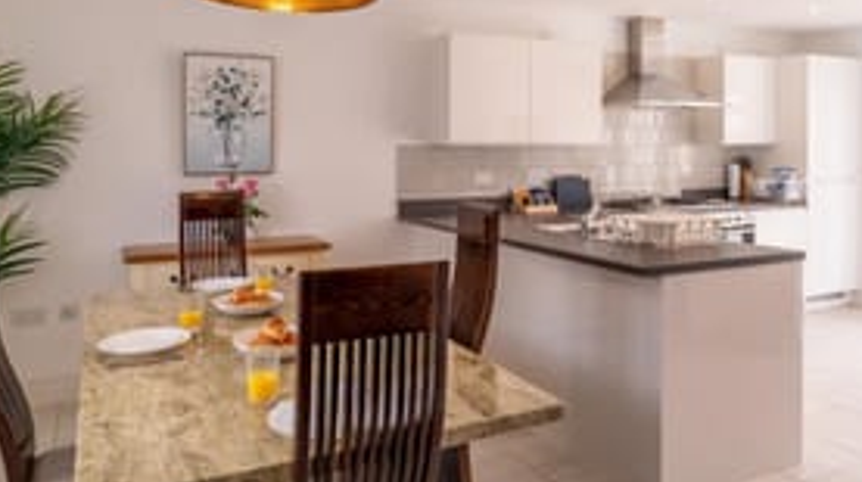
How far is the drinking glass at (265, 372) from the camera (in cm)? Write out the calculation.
Opposite edges: (263, 345), (262, 407)
Physical size ~ 15.0 cm
Size in the image = sqrt((263 - 262)**2 + (407 - 345)**2) = 62 px
Focal length ~ 700 px
Distance = focal length * physical size / size in the image = 700 * 15.0 / 62 = 169.4 cm
